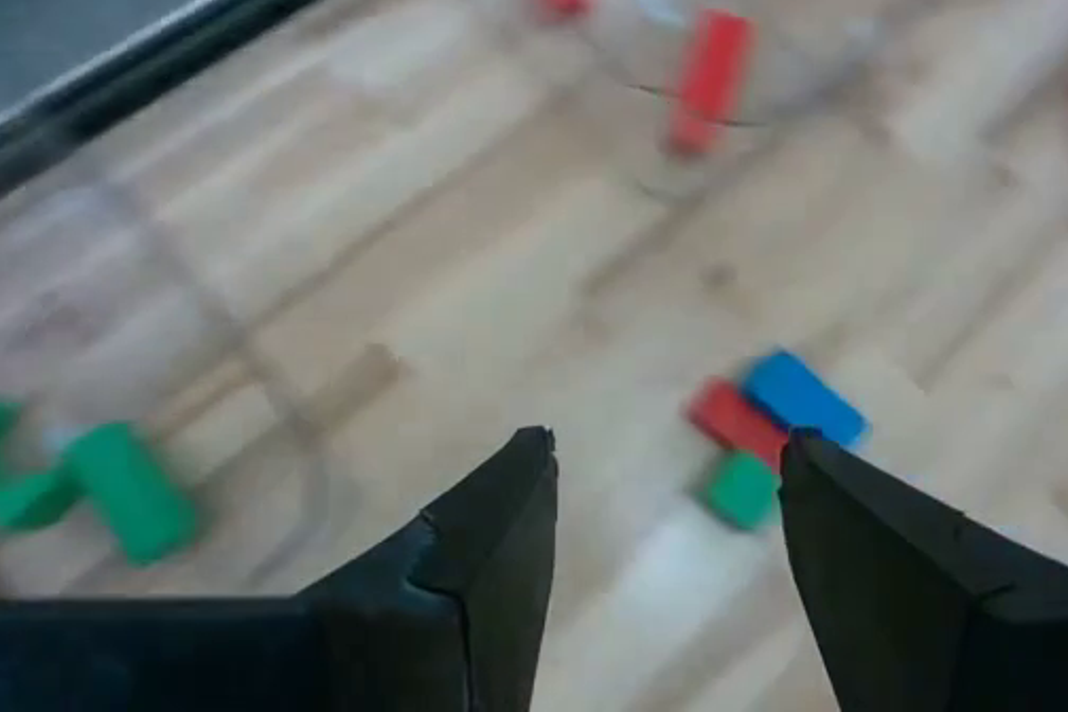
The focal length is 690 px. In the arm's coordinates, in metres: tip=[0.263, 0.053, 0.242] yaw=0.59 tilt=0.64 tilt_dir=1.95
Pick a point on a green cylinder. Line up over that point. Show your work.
Green cylinder: pixel (143, 503)
Spot straight below the gripper: (553, 507)
Error right in the picture ≈ -0.180 m
Error up in the picture ≈ -0.001 m
Picture right, in the arm's axes = (cos(yaw), sin(yaw)) = (cos(0.59), sin(0.59)) = (0.831, 0.556)
Picture up, in the arm's axes = (-sin(yaw), cos(yaw)) = (-0.556, 0.831)
Move = error right × picture right + error up × picture up = -0.180 × (0.831, 0.556) + (-0.001) × (-0.556, 0.831) = (-0.149, -0.101) m
Goal = tip + move = (0.263, 0.053) + (-0.149, -0.101) = (0.114, -0.048) m
Distance to move = √((-0.149)² + (-0.101)²) = 0.180 m
Lined up to begin with (within 0.02 m)? 0.180 ≥ 0.02, so no
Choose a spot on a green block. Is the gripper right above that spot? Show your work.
Green block: pixel (740, 492)
Spot straight below the gripper: (553, 507)
Error right in the picture ≈ 0.088 m
Error up in the picture ≈ 0.006 m
Picture right, in the arm's axes = (cos(yaw), sin(yaw)) = (cos(0.59), sin(0.59)) = (0.831, 0.556)
Picture up, in the arm's axes = (-sin(yaw), cos(yaw)) = (-0.556, 0.831)
Move = error right × picture right + error up × picture up = 0.088 × (0.831, 0.556) + 0.006 × (-0.556, 0.831) = (0.070, 0.054) m
Goal = tip + move = (0.263, 0.053) + (0.070, 0.054) = (0.333, 0.107) m
Distance to move = √(0.070² + 0.054²) = 0.088 m
Lined up (within 0.02 m)? 0.088 ≥ 0.02, so no
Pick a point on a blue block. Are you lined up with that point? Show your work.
Blue block: pixel (782, 386)
Spot straight below the gripper: (553, 507)
Error right in the picture ≈ 0.112 m
Error up in the picture ≈ 0.058 m
Picture right, in the arm's axes = (cos(yaw), sin(yaw)) = (cos(0.59), sin(0.59)) = (0.831, 0.556)
Picture up, in the arm's axes = (-sin(yaw), cos(yaw)) = (-0.556, 0.831)
Move = error right × picture right + error up × picture up = 0.112 × (0.831, 0.556) + 0.058 × (-0.556, 0.831) = (0.061, 0.110) m
Goal = tip + move = (0.263, 0.053) + (0.061, 0.110) = (0.324, 0.163) m
Distance to move = √(0.061² + 0.110²) = 0.126 m
Lined up (within 0.02 m)? 0.126 ≥ 0.02, so no
